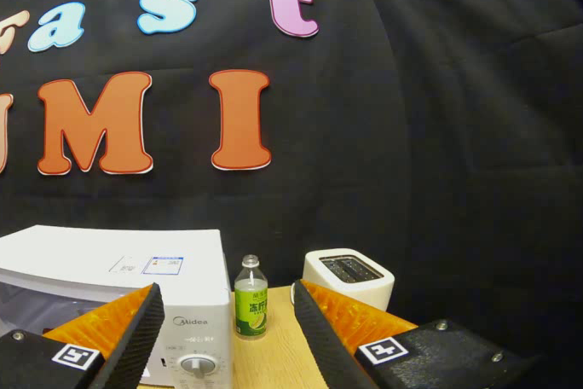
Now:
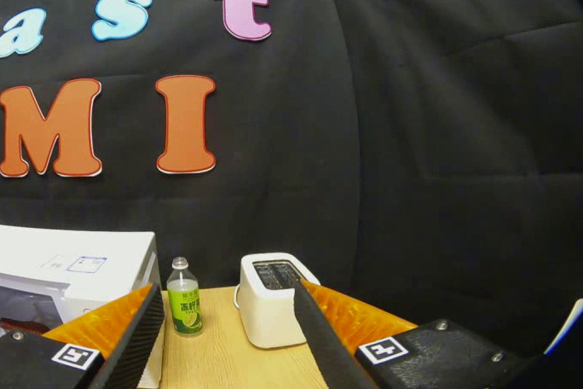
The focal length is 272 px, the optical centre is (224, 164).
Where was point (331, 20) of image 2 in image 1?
[371, 19]
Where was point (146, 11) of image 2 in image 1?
[193, 5]
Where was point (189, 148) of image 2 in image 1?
[245, 144]
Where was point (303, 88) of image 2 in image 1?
[352, 84]
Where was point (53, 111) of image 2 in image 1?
[99, 105]
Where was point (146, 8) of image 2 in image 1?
[193, 3]
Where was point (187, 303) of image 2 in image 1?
[256, 303]
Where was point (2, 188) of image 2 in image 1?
[39, 186]
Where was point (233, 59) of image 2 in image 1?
[284, 55]
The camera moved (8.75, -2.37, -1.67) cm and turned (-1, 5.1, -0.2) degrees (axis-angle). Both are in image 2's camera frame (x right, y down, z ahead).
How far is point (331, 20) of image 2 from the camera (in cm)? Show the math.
Same point in image 1: (371, 19)
Lens distortion: too large to triangulate
Depth by eye ≈ 82.6 cm
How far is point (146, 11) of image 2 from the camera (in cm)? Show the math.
Same point in image 1: (193, 5)
Lens distortion: too large to triangulate
Depth by eye ≈ 70.7 cm
